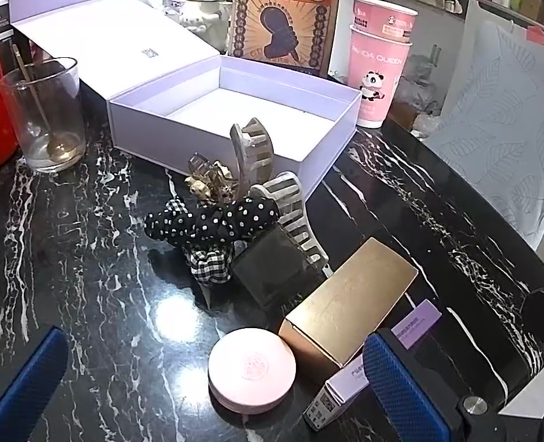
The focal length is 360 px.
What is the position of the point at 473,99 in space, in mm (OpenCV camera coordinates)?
(565, -326, 836)

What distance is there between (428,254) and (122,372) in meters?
0.27

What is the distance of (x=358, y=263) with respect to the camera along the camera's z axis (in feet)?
0.78

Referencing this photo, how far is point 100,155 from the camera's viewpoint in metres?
0.36

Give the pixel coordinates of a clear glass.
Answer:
[47,116]

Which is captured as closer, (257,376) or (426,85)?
(257,376)

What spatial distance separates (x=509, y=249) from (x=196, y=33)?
0.63m

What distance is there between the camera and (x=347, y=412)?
0.20 meters

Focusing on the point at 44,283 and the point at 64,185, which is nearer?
the point at 44,283

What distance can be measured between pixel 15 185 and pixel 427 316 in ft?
1.28

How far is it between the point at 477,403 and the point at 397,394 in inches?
0.99

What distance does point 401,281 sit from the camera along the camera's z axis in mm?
229

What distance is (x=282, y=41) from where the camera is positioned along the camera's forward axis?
48.5 centimetres

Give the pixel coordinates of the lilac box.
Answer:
[236, 115]

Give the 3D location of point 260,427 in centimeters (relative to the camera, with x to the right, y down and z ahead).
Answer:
(-0.3, 11.8, 18.2)

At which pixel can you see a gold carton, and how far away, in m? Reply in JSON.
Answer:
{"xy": [347, 300], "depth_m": 0.213}

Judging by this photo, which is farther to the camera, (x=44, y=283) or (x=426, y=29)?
(x=426, y=29)

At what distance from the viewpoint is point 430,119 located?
1.65 m

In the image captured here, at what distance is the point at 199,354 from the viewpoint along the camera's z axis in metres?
0.21

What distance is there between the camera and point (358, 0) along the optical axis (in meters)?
0.39

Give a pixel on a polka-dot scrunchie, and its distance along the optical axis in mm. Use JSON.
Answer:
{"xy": [208, 218], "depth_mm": 239}

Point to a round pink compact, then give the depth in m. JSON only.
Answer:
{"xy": [251, 370], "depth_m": 0.186}

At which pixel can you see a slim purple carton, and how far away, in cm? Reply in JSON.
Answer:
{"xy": [347, 383], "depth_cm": 16.0}
